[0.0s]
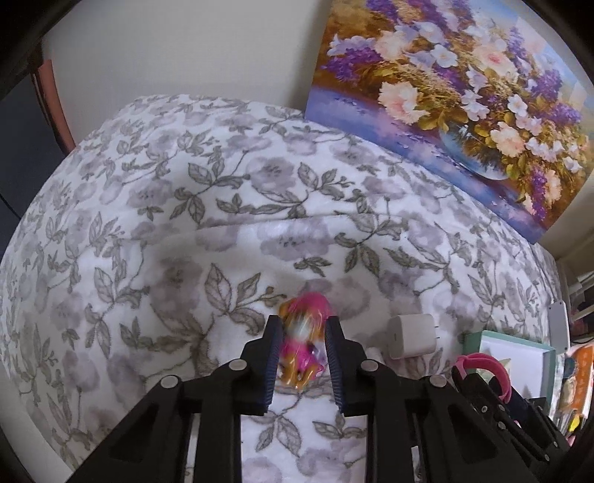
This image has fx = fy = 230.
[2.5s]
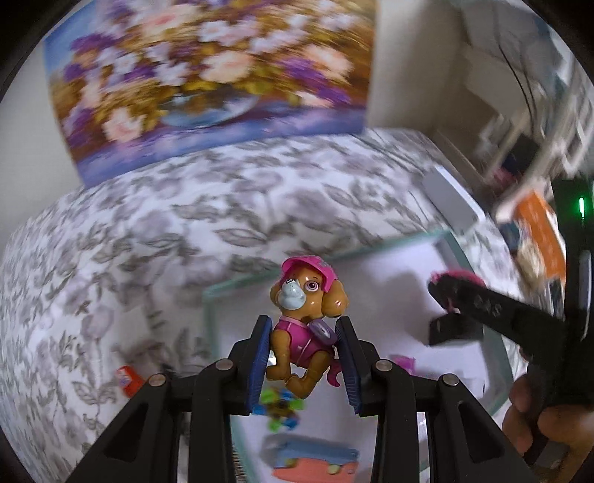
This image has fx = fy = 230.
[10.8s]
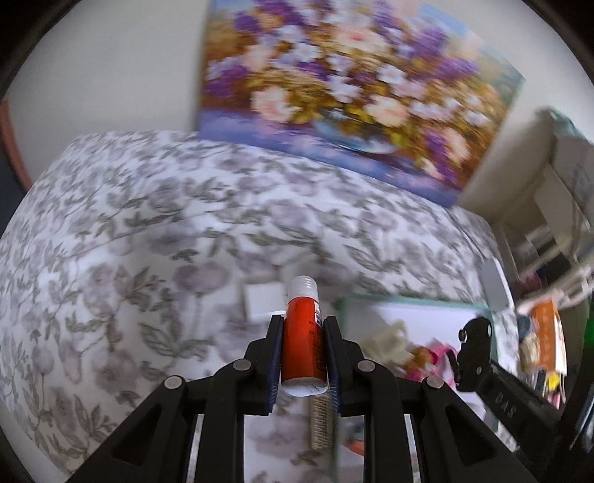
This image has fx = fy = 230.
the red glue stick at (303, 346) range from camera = 9.4 centimetres
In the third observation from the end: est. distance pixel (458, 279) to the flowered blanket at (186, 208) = 35.7 centimetres
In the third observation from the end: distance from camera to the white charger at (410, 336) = 18.5 centimetres
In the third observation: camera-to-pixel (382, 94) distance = 29.7 centimetres
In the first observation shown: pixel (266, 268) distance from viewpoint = 22.4 centimetres
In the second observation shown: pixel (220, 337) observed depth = 20.0 centimetres
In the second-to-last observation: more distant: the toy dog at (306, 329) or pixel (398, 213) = Pixel (398, 213)
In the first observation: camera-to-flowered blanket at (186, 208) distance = 24.2 centimetres
